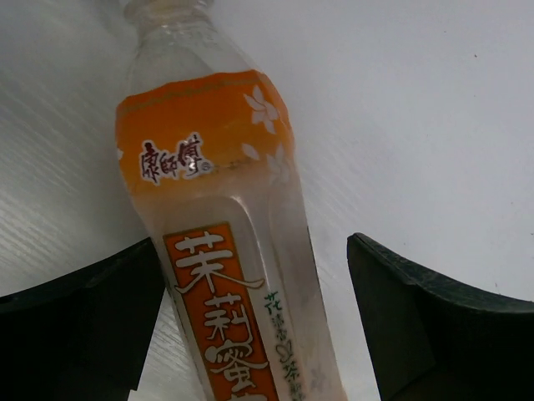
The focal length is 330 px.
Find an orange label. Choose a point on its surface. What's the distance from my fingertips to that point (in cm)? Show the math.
Where the fingertips would meet: at (256, 240), depth: about 14.9 cm
Orange label: at (184, 133), depth: about 9.1 cm
Ahead = object depth - fingertip depth = 9.1 - 14.9 = -5.8 cm
Right of the fingertips: about -1.8 cm
Down from the fingertips: about -3.6 cm
Total distance = sqrt(ahead^2 + right^2 + down^2) = sqrt((-5.8)^2 + (-1.8)^2 + (-3.6)^2) = 7.1 cm
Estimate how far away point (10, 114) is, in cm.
12.3
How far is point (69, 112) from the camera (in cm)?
12.9
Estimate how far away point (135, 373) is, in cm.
11.5
